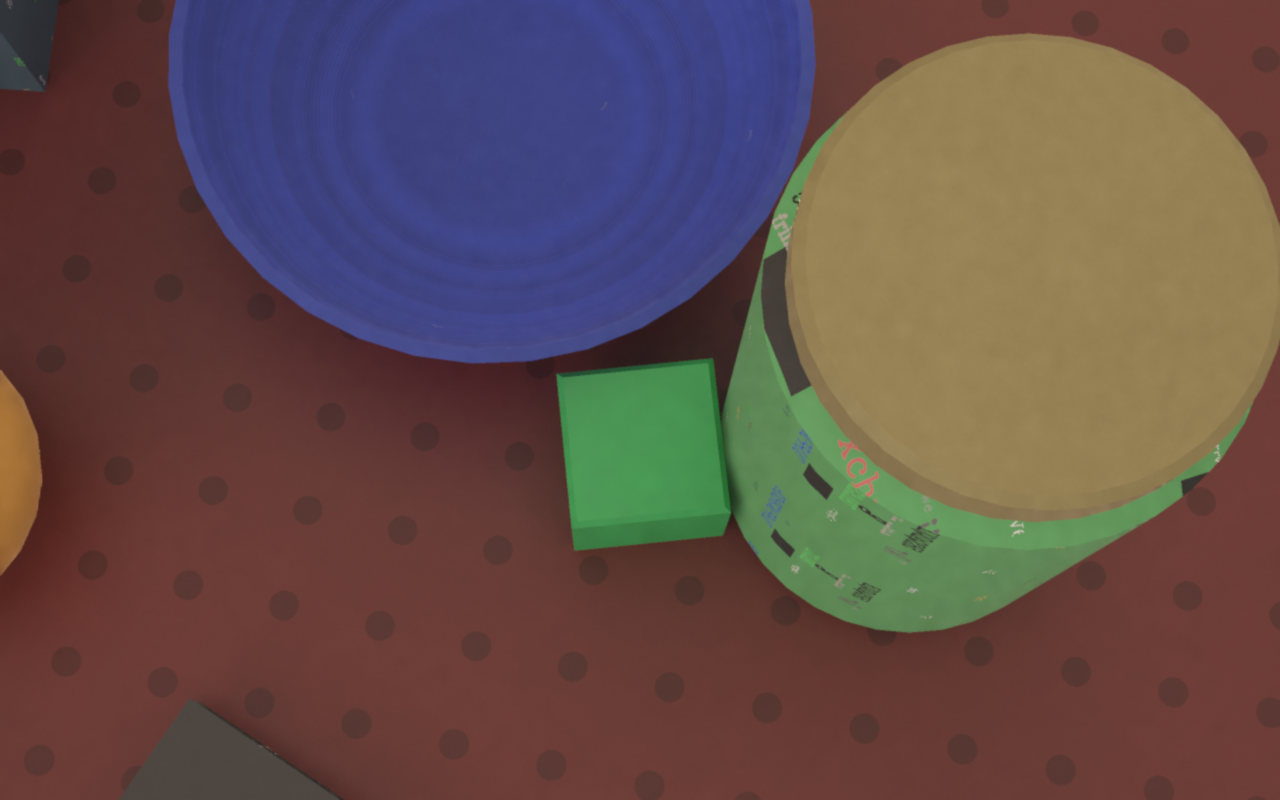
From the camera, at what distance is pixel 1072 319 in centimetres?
30.3

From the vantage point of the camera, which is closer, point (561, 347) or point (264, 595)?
point (561, 347)

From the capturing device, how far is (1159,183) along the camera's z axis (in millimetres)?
308

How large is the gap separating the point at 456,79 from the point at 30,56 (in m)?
0.10

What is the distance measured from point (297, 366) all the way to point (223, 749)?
90mm

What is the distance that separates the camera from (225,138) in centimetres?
44.0

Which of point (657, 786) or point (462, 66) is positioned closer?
point (657, 786)

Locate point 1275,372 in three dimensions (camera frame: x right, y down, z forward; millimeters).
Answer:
(150, -7, 459)

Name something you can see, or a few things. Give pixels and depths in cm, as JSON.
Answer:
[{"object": "jar", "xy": [996, 329], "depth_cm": 30.2}]

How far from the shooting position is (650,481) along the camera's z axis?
41.7 cm

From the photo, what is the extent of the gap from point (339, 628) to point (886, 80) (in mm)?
198

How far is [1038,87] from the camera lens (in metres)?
0.31

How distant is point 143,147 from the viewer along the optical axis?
468mm

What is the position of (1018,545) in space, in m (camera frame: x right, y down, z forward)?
(0.061, 0.024, 0.314)

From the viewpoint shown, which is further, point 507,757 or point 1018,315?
point 507,757

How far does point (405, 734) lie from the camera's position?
438mm

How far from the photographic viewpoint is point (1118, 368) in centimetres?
30.1

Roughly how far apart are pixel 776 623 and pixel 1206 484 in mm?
106
